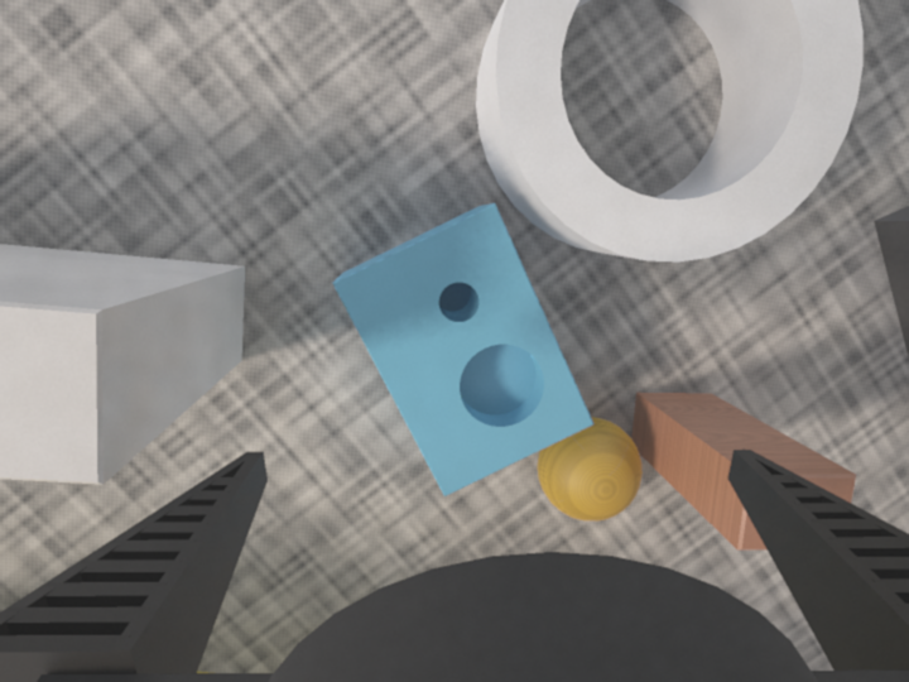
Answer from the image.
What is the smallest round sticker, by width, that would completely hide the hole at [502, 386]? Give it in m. 0.029
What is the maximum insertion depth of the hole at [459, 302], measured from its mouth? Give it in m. 0.025
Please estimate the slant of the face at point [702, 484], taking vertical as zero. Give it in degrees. 0
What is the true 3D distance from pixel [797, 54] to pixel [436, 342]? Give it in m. 0.144
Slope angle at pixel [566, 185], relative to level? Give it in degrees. 0
